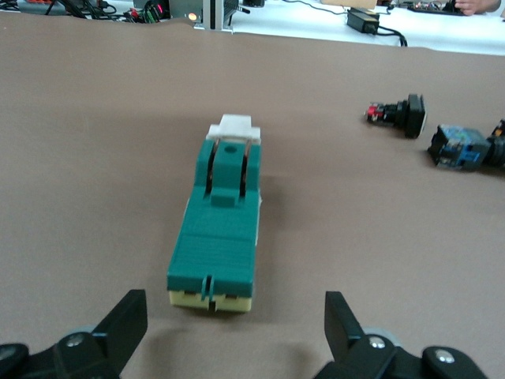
[request] Please report the left/right offset of the load switch at (x=221, y=229) from the gripper. Report lengths in meters. Answer in JSON. Use signs: + is left.
[reply] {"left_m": 0.009}
[request] Which way, up or down in the wrist camera picture, should the jaws move so they point straight at the load switch at (x=221, y=229)? Answer in JSON.
[reply] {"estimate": "up"}
